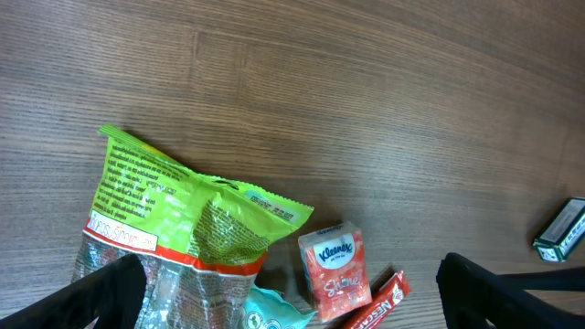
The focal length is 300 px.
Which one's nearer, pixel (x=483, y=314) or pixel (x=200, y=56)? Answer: pixel (x=483, y=314)
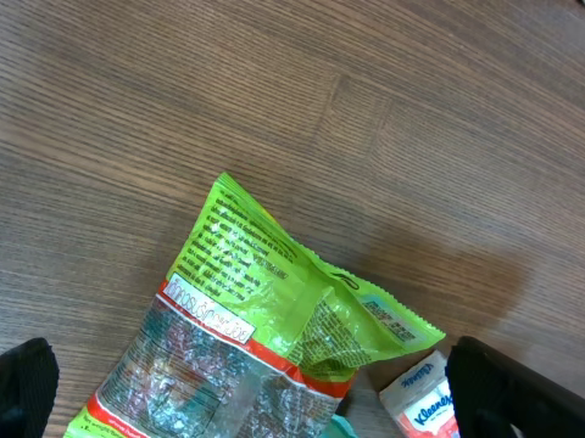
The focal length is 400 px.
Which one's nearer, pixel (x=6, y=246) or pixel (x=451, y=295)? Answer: pixel (x=6, y=246)
